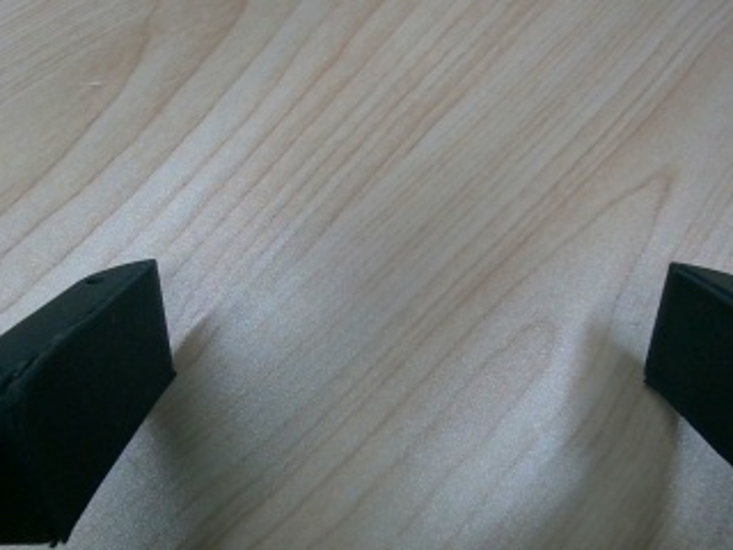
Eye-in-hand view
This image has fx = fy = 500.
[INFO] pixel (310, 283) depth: 10.4 centimeters
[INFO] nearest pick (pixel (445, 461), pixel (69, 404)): pixel (69, 404)
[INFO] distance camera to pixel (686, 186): 11.5 centimeters
